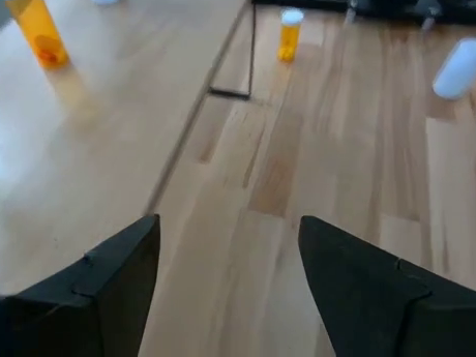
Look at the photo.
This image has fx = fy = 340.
<question>Based on this wrist cam shot, is the white bottle seen at (465, 65) left of where the TCP is now? (yes/no)</question>
<answer>No</answer>
<question>Robot, how far forward along the gripper's axis is the orange bottle seen at (28, 15) from your fingertips? Reply in plain English.</question>
<answer>The remaining forward travel before the fingers are even with the orange bottle seen at (28, 15) is 0.145 meters.</answer>
<question>Which side of the fingers is the orange bottle seen at (28, 15) on, and how far over? Reply in plain English.</question>
<answer>The arm's lateral step to align the jaws with the orange bottle seen at (28, 15) is 0.128 meters left.</answer>
<question>How far is the white bottle seen at (465, 65) from where the picture was taken? Reply in plain English.</question>
<answer>The camera's distance to the white bottle seen at (465, 65) comes out to 0.366 meters.</answer>
